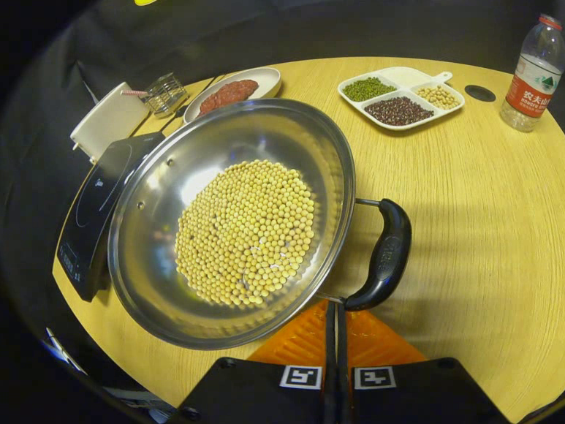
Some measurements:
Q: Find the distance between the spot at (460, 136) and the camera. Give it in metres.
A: 0.211
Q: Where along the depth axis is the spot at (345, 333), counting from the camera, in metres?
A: 0.097
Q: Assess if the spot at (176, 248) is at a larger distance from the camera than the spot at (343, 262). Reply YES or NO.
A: YES
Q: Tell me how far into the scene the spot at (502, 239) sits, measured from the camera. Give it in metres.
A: 0.142
